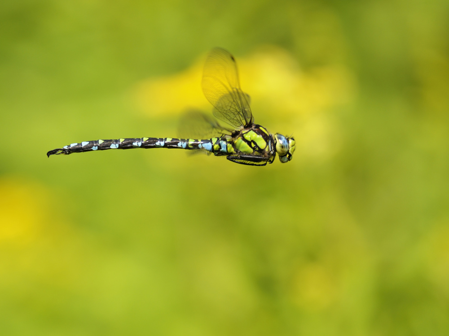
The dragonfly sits 141 millimeters from the camera.
